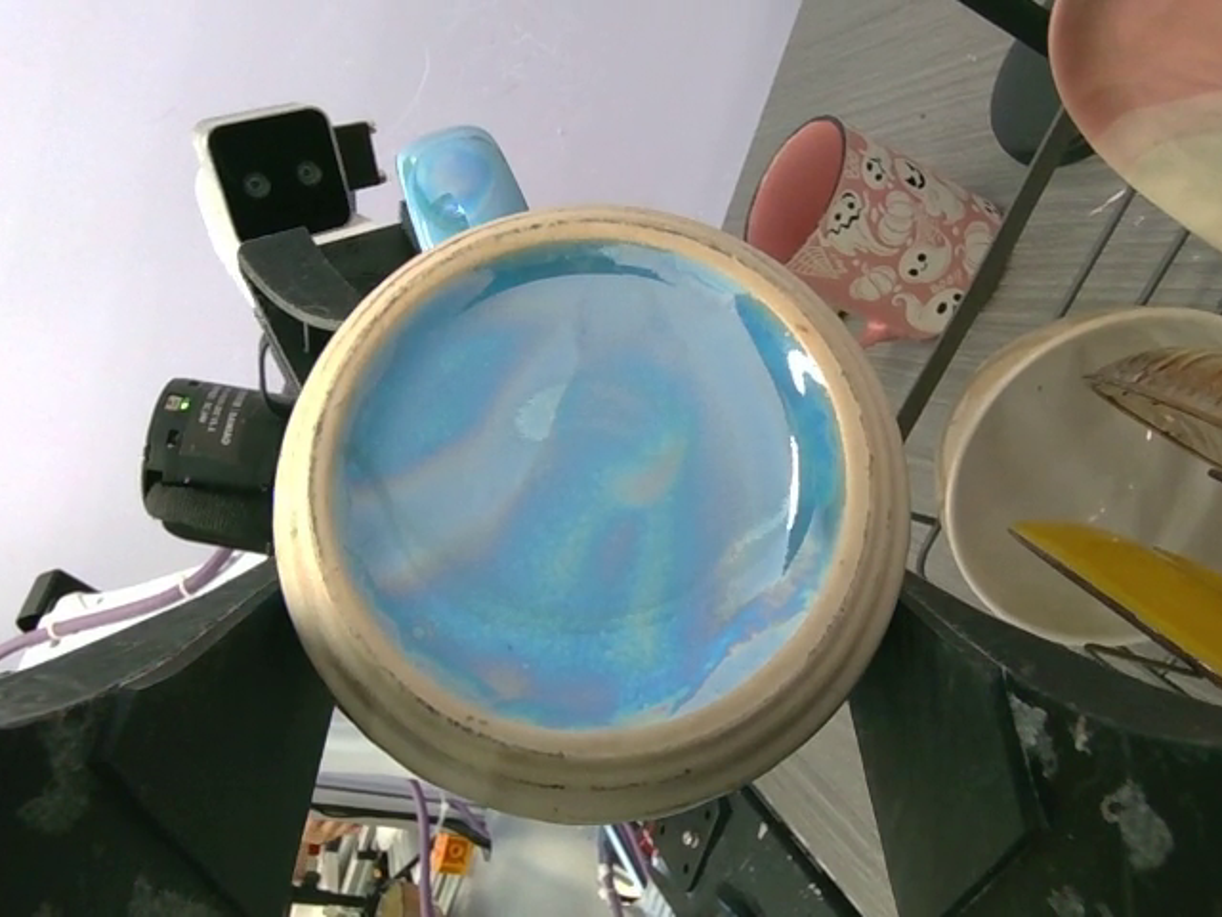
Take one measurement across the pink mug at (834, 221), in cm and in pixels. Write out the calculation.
Physical span ≈ 12.8 cm
Edges: (761, 182), (964, 293)
Span in pixels = √((964 − 761)² + (293 − 182)²) = 231 px
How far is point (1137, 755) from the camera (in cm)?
6.2
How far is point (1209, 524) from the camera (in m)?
0.286
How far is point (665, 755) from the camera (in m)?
0.092
